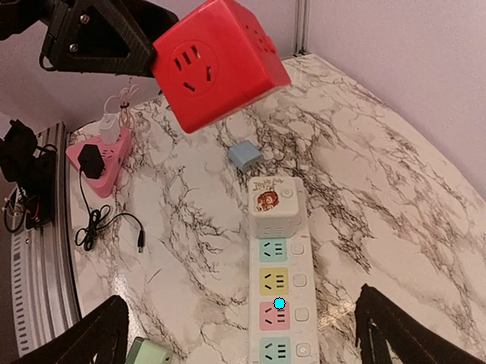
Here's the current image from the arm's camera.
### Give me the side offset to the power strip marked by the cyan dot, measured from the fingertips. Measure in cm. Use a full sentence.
The lateral offset of the power strip marked by the cyan dot from the gripper fingertips is 4.8 centimetres to the right.

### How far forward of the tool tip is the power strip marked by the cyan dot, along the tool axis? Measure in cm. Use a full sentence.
The approach-axis offset between the TCP and the power strip marked by the cyan dot is 12.3 centimetres.

